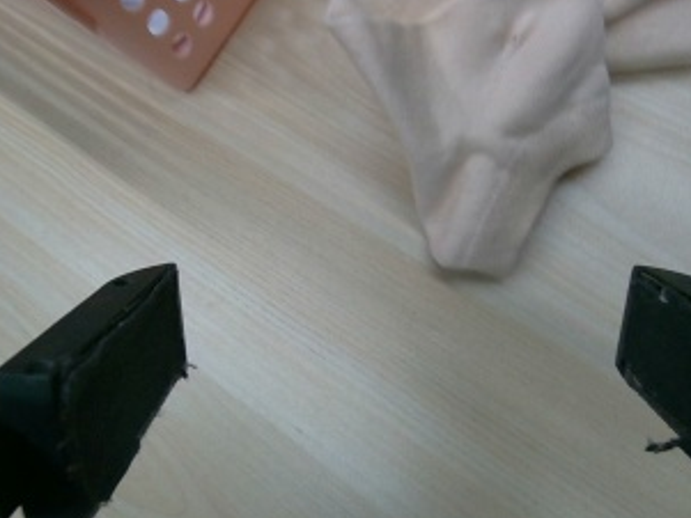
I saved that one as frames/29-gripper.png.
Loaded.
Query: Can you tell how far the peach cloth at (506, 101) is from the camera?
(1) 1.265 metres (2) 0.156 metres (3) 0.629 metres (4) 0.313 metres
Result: 2
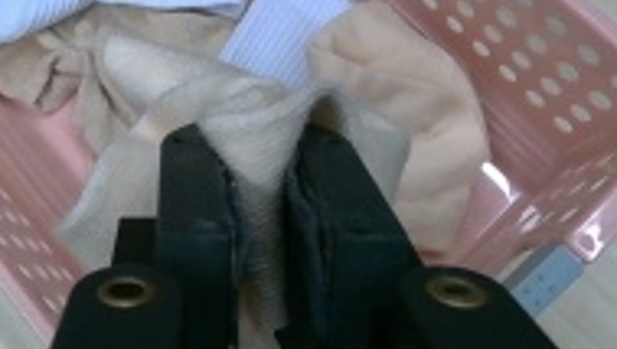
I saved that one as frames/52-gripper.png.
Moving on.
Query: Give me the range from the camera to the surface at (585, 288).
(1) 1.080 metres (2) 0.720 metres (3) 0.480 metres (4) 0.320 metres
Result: 4
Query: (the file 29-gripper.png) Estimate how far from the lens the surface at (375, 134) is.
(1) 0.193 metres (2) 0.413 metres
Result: 1
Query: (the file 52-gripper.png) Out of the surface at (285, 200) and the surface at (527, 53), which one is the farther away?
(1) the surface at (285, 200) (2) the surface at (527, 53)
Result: 2
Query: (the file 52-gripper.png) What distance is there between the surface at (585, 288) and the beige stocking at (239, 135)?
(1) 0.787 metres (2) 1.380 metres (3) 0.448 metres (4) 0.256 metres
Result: 4
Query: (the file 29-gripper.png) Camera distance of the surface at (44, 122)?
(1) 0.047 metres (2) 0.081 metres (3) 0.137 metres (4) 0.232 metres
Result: 4
